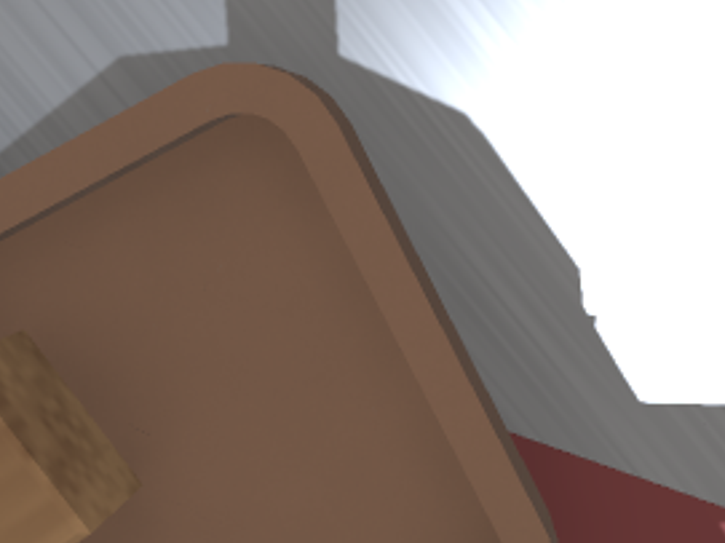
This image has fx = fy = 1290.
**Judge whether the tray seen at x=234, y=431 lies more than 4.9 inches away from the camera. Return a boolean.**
true

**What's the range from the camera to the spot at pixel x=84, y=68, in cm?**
20.0 centimetres

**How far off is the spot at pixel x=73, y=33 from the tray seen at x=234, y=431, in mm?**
64 millimetres

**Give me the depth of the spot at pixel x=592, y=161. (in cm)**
19.0 centimetres

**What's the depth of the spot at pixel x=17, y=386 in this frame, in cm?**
18.8 centimetres

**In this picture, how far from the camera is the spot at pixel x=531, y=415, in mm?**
196 millimetres

